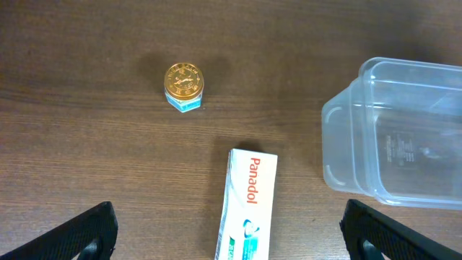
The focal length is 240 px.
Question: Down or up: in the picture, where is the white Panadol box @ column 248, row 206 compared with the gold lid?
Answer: down

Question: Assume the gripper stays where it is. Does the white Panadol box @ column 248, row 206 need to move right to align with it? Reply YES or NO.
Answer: NO.

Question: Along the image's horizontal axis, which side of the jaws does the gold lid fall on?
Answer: left

